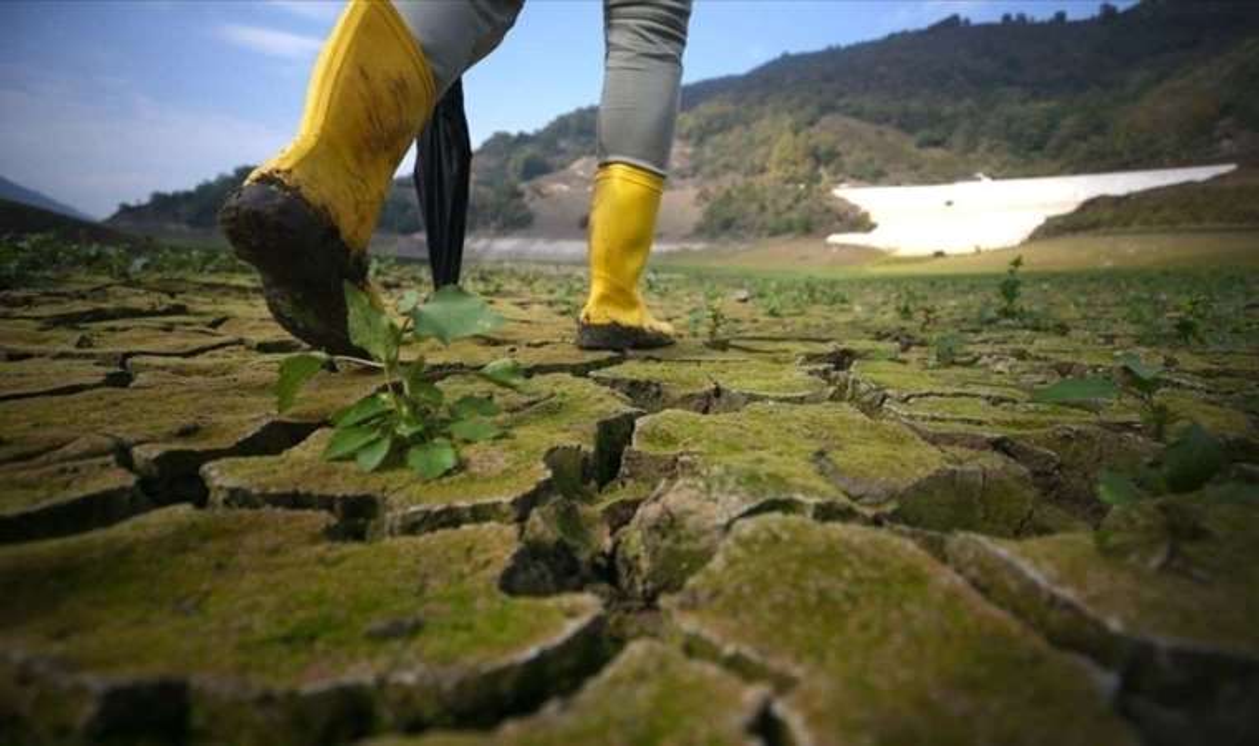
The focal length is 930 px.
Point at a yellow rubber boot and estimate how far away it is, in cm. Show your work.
Location: (622, 261)
Edges: (617, 348), (625, 164)
Size in the image = √((625 - 617)² + (348 - 164)²) = 184 px
True size ≈ 33.3 cm
Distance from the camera = focal length · true size / size in the image = 930 · 33.3 / 184 = 168.3 cm
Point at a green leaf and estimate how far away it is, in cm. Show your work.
Location: (454, 315)
Edges: (411, 317), (499, 315)
Size in the image = √((499 - 411)² + (317 - 315)²) = 88 px
True size ≈ 8.3 cm
Distance from the camera = focal length · true size / size in the image = 930 · 8.3 / 88 = 87.7 cm
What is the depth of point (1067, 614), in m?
0.644
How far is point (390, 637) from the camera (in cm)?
63.5
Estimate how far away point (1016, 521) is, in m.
0.921
